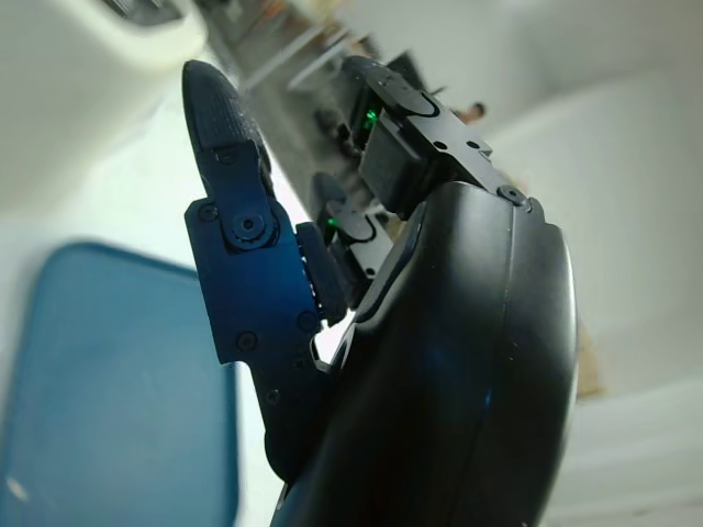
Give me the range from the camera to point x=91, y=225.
about 10.6 in
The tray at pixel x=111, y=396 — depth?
about 9.1 in
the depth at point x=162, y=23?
about 7.6 in
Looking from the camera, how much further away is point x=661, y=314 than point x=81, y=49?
about 120.8 in
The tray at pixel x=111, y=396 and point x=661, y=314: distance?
about 178.1 in
